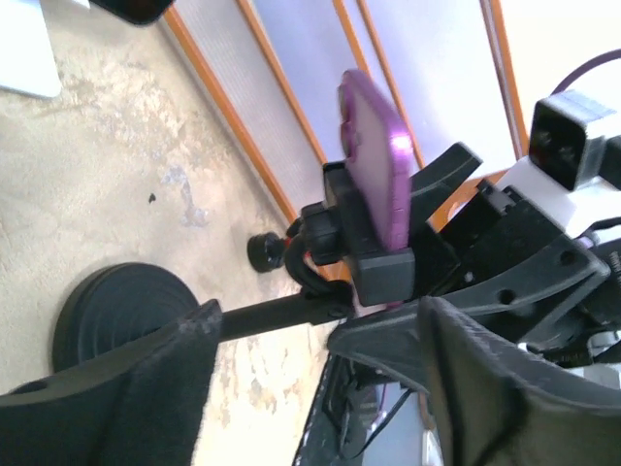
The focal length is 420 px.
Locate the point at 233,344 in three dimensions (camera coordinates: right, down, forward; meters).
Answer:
(-0.067, 0.098, 0.374)

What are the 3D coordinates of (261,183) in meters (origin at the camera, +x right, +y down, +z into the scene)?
(-0.055, -0.058, 0.492)

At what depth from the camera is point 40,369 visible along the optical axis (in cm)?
23.2

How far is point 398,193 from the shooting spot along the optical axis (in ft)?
0.473

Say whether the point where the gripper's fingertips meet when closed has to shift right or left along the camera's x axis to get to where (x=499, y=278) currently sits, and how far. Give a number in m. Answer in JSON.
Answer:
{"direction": "right", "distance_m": 0.079}

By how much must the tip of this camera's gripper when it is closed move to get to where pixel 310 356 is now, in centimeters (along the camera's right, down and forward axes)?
(-0.6, 11.8, 34.0)

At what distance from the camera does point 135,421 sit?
9.3 centimetres

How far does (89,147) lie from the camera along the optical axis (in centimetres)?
29.7

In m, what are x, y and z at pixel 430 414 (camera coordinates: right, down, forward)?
(0.233, 0.350, 0.782)

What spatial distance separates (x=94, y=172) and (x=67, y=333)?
0.111 metres

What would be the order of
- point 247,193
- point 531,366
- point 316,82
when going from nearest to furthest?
point 531,366 < point 247,193 < point 316,82

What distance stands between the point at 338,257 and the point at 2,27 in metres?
0.241

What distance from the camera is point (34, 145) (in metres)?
0.262

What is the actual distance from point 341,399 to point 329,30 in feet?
1.740

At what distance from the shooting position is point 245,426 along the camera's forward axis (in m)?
0.358

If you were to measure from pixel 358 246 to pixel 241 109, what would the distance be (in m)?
0.352

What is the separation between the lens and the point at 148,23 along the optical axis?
300 mm

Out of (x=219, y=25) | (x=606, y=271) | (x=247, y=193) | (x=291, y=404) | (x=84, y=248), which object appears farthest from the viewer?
(x=219, y=25)

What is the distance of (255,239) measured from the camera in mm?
436

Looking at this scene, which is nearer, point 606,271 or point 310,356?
point 606,271

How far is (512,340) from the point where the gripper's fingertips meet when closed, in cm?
10.2

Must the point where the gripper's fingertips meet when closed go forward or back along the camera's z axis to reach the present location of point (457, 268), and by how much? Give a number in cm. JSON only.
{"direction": "forward", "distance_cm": 8.5}

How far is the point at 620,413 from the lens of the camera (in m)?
0.048

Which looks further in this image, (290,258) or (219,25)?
(219,25)

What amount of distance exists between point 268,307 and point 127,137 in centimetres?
18.6

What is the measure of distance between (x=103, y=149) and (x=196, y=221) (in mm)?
95
